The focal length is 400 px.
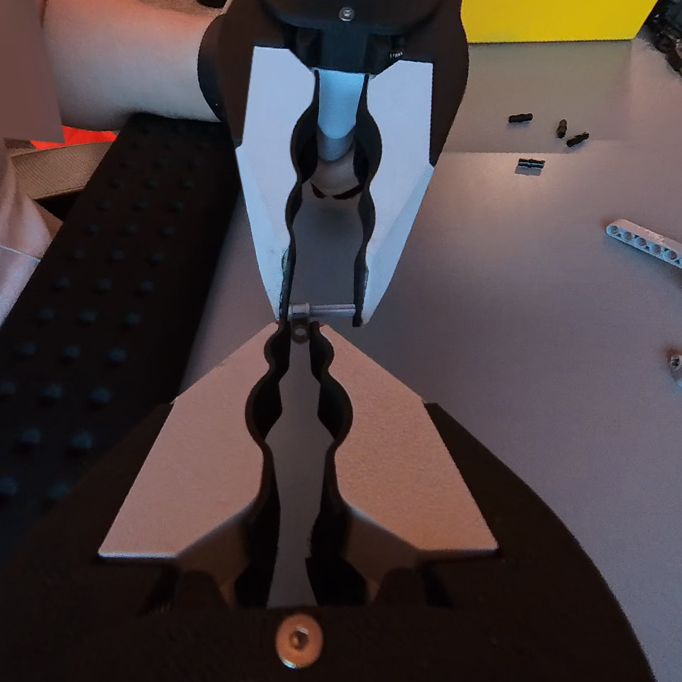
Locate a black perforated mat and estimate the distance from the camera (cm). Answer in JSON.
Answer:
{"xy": [44, 373], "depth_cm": 17.6}

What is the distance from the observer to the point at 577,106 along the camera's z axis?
0.337 m

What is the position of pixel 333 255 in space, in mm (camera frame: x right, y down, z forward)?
(-6, -51, 250)

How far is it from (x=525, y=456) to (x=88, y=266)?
0.241 meters

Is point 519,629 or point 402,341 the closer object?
point 519,629

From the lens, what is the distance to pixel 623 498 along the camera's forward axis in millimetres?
173

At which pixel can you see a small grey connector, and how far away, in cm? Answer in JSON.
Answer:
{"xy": [299, 321], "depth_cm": 14.9}

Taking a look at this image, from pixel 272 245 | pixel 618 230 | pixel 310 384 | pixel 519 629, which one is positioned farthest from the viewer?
pixel 618 230

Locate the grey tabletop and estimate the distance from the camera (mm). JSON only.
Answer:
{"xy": [528, 425], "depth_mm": 190}

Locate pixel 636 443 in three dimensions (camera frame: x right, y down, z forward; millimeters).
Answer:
(127, 46, 186)

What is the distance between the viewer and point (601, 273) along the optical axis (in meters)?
0.242

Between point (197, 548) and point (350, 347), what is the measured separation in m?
0.069

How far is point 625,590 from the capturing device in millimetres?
154

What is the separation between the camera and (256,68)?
15.4 centimetres

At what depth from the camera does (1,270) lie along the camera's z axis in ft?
0.713

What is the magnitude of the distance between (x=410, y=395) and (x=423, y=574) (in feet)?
0.143

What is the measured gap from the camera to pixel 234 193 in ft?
0.907

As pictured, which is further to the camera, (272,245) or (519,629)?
(272,245)

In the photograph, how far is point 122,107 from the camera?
29.8 centimetres

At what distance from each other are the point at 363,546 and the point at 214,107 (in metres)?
0.296

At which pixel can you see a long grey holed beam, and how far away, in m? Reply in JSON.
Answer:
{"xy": [678, 259], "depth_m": 0.237}
